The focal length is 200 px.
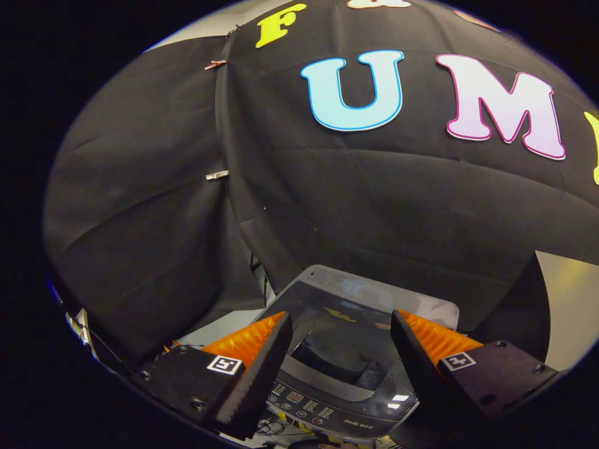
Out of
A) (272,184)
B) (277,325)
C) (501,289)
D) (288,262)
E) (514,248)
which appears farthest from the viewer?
(288,262)

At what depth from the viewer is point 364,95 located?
1.435 feet

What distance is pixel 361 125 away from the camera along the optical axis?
0.491 metres

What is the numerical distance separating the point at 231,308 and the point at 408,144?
146.1cm

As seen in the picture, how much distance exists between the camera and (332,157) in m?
0.602

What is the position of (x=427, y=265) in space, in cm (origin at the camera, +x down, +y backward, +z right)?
(15.4, -56.0, 41.0)

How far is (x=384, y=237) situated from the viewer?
620 mm

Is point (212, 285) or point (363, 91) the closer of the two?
point (363, 91)

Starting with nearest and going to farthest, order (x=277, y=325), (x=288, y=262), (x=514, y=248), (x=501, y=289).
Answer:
(x=277, y=325), (x=514, y=248), (x=501, y=289), (x=288, y=262)

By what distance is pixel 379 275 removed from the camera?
0.714 m

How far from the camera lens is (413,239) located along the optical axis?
0.553 meters

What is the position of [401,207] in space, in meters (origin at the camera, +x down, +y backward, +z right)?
(-0.058, -0.535, 0.291)

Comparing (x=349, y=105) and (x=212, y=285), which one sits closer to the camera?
(x=349, y=105)

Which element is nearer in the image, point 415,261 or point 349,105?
point 349,105

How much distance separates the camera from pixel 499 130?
0.247 meters

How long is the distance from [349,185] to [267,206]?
43.7cm

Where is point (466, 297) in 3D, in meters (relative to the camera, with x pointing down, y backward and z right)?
(0.300, -0.502, 0.578)

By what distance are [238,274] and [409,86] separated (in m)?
1.293

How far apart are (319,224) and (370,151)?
371 mm

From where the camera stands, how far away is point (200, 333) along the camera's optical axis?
1.149 metres

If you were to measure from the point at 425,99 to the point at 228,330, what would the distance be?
1.639m

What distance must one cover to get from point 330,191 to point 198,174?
0.645m

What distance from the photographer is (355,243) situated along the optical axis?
0.713m
